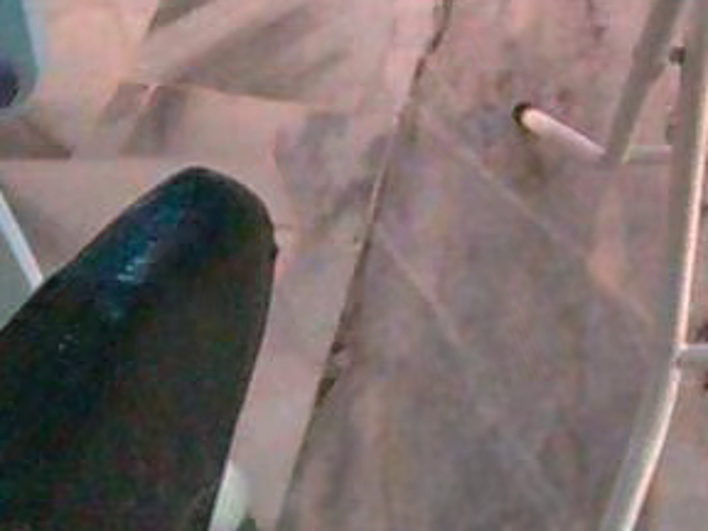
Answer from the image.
[INFO] which farther the spot at pixel (510,131) vs the spot at pixel (387,529): The spot at pixel (510,131)
[INFO] which farther the spot at pixel (340,394) vs the white table leg located at (667,384): The spot at pixel (340,394)
[INFO] which farther the spot at pixel (667,505) vs the spot at pixel (338,79): The spot at pixel (338,79)
[INFO] depth of the spot at pixel (512,261): 1033mm
